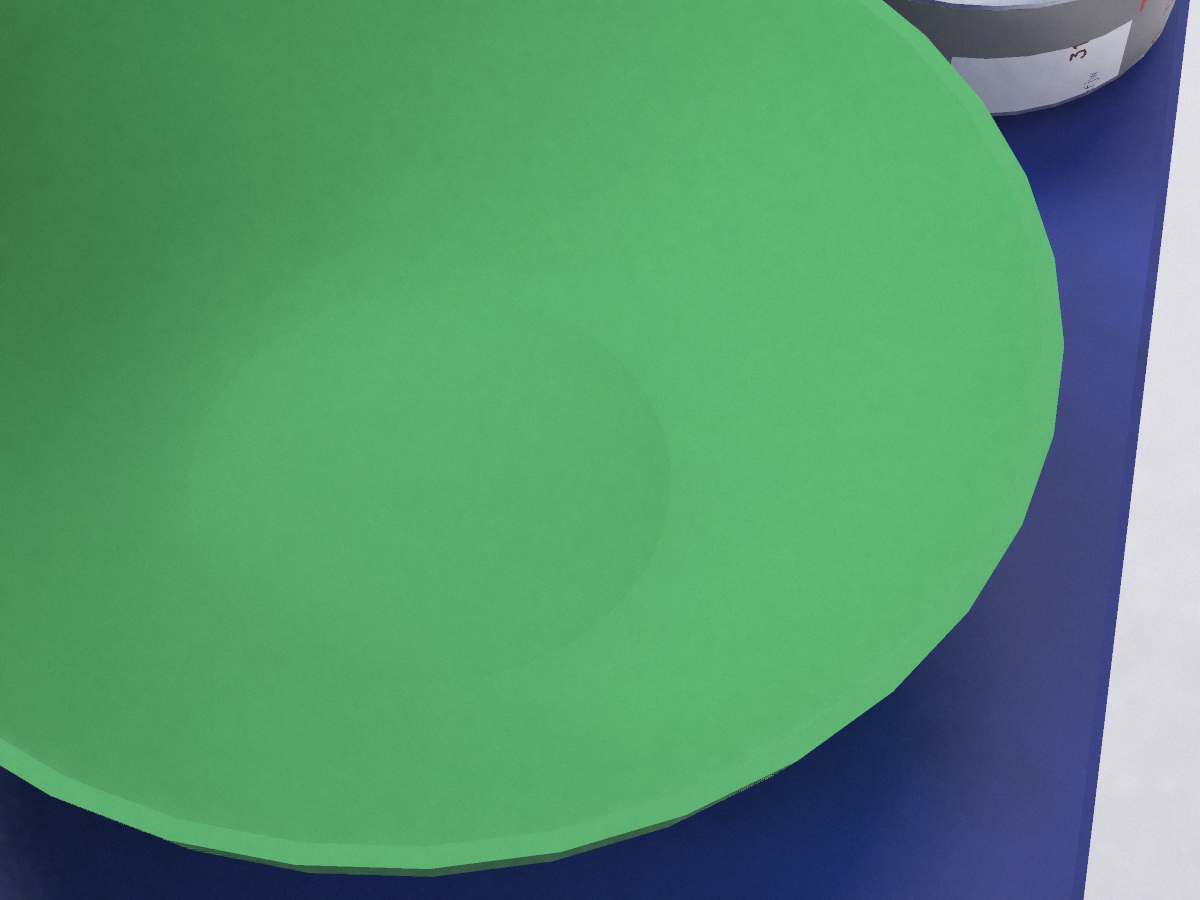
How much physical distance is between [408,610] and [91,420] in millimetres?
61

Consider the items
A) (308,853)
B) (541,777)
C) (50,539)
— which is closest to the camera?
(308,853)

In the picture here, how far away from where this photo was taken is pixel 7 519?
36.2 centimetres

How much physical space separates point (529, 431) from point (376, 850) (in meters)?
0.110

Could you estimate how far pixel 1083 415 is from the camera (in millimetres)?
396

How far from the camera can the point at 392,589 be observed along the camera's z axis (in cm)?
36.9

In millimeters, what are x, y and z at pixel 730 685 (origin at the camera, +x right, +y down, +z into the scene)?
(19, 34, 347)

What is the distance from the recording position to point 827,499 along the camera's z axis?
0.368 meters

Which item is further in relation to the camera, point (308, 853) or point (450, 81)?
point (450, 81)

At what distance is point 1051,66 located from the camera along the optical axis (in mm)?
422

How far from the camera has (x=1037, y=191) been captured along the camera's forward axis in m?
0.425

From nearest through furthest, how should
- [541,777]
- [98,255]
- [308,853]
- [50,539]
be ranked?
1. [308,853]
2. [541,777]
3. [50,539]
4. [98,255]

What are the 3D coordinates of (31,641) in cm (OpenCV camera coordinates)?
(-8.2, 2.7, 34.5)

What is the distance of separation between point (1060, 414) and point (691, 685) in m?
0.086

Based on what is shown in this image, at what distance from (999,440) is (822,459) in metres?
0.040

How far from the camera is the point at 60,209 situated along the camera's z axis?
389mm

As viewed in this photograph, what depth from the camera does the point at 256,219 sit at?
40.5cm

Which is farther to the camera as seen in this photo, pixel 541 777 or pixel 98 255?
pixel 98 255

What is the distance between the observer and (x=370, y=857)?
11.44 inches

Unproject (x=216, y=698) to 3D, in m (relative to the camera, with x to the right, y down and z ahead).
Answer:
(-0.056, 0.037, 0.354)

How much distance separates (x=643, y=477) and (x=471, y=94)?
76 mm

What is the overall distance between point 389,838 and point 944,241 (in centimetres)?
12.7
